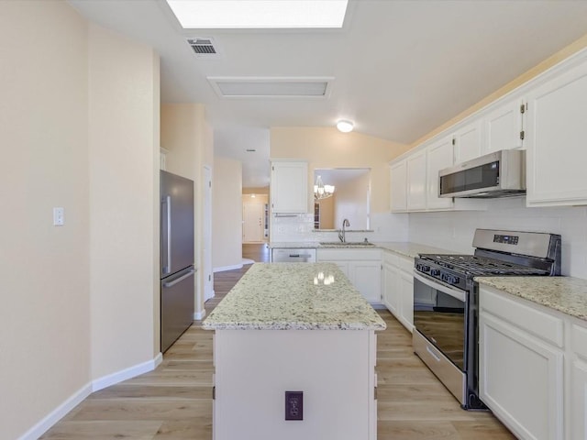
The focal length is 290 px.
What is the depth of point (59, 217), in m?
1.849
